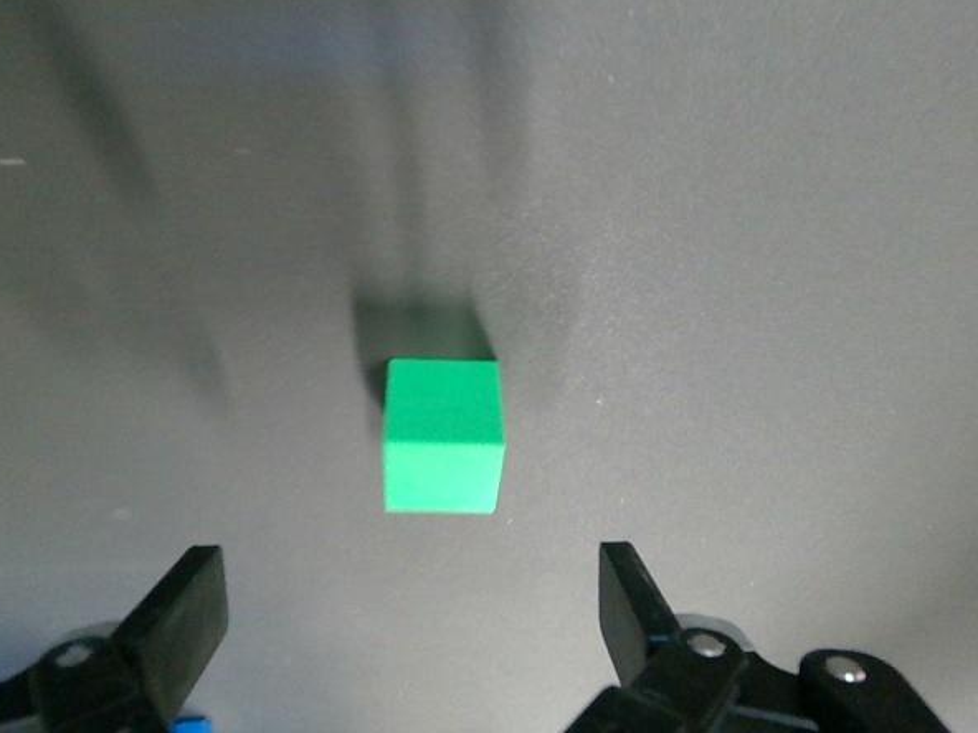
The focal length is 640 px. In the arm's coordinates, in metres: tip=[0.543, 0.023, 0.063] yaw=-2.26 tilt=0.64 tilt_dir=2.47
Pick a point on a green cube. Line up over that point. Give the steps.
Green cube: pixel (445, 435)
Where the gripper would land: (416, 476)
Offset right in the picture ≈ 0.008 m
Offset up in the picture ≈ 0.014 m
Picture right, in the arm's axes = (cos(yaw), sin(yaw)) = (cos(-2.26), sin(-2.26)) = (-0.636, -0.772)
Picture up, in the arm's axes = (-sin(yaw), cos(yaw)) = (0.772, -0.636)
Move = offset right × picture right + offset up × picture up = 0.008 × (-0.636, -0.772) + 0.014 × (0.772, -0.636) = (0.006, -0.015) m
New position = tip + move = (0.543, 0.023) + (0.006, -0.015) = (0.549, 0.008) m
Length of the move = √(0.006² + (-0.015)²) = 0.016 m
Lined up to begin with (within 0.02 m)? 0.016 < 0.02, so yes
